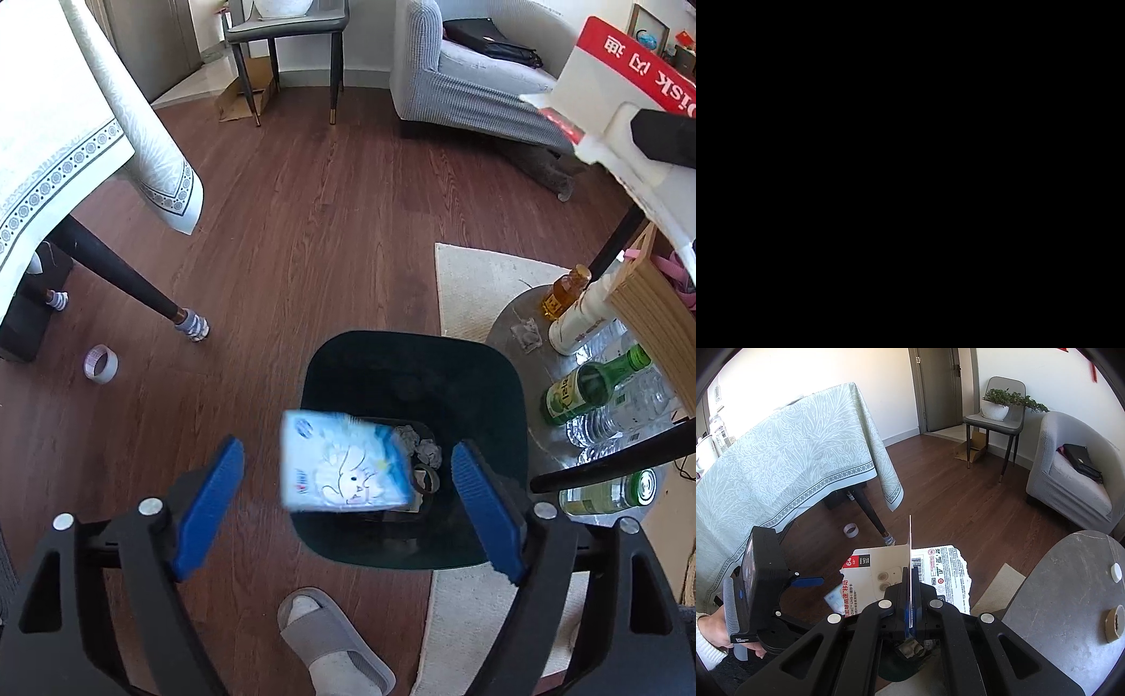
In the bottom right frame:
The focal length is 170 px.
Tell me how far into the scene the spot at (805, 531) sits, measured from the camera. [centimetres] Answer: 98.8 cm.
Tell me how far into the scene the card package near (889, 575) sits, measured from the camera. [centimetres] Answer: 13.3 cm.
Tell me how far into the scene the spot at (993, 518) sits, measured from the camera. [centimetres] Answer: 85.8 cm.
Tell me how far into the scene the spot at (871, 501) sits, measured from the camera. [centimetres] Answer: 109.1 cm.
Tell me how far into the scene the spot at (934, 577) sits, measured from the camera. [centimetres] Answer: 12.5 cm.
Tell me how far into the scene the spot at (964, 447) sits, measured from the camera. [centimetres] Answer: 137.9 cm.
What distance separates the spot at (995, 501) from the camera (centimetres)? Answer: 94.7 cm.
